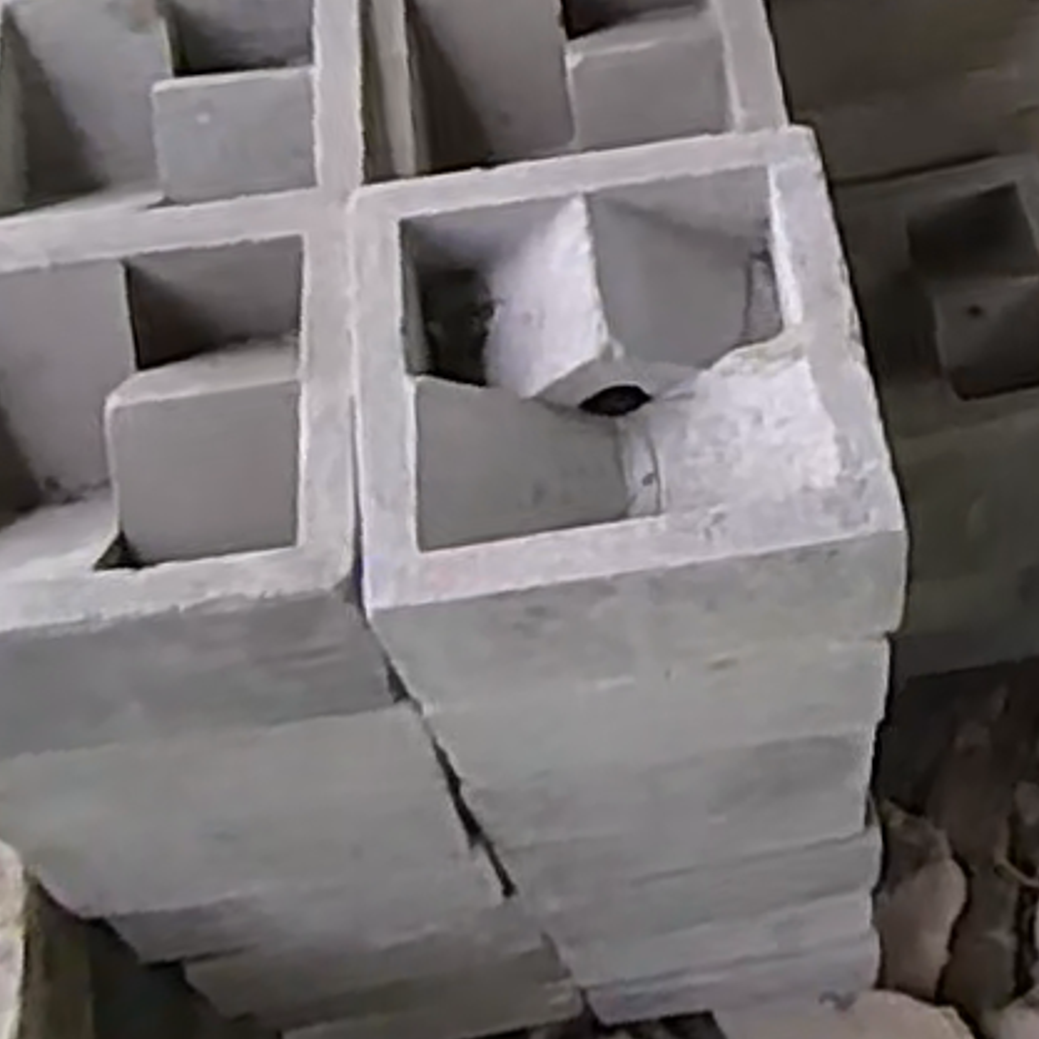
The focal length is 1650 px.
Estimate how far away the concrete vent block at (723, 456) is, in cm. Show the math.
Edge pixels: (357, 468), (875, 390)
Physical span ≈ 21.8 cm
Span in pixels = sqrt((875 - 357)^2 + (468 - 390)^2) = 524 px
Distance = focal length * physical span / span in pixels = 1650 * 21.8 / 524 = 68.6 cm
